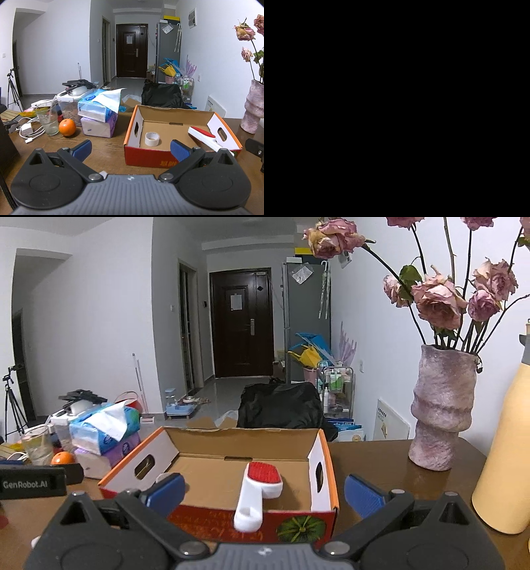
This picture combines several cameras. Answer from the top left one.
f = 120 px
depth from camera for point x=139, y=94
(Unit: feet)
9.8

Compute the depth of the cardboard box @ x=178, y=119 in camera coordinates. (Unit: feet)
1.5

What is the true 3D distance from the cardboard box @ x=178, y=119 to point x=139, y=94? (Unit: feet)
8.4

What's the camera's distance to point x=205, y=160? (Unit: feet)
0.3

